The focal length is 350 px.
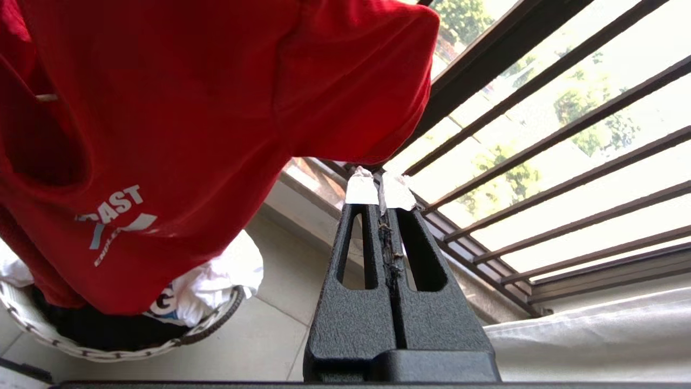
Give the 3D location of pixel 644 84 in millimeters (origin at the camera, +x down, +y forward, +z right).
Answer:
(-204, 646, 550)

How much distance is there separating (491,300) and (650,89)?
769 mm

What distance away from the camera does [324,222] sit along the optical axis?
1.09 metres

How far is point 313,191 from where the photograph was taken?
3.281 feet

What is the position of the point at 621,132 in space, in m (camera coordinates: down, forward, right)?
(-0.131, 0.739, 0.582)

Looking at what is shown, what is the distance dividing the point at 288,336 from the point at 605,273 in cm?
96.7

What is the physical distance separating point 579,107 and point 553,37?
0.17 metres

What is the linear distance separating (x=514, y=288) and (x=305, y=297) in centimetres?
67.0

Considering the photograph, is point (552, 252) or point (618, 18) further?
point (552, 252)

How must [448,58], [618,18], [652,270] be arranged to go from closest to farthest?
[618,18], [448,58], [652,270]

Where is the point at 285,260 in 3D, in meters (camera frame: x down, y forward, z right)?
(0.207, 1.093, -0.203)

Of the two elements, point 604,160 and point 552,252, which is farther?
point 552,252

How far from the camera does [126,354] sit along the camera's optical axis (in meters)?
0.54

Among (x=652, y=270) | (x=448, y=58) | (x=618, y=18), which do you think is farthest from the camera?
(x=652, y=270)

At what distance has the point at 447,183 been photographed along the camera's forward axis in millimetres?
972

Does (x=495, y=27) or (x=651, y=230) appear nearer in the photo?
(x=495, y=27)

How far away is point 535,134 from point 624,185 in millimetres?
261

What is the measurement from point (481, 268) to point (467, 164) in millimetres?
363

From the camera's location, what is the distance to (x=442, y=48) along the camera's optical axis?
0.73 metres

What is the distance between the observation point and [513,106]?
29.81 inches

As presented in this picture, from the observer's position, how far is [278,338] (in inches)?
37.65

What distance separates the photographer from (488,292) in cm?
114.6

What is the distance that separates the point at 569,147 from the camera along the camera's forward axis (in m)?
0.80
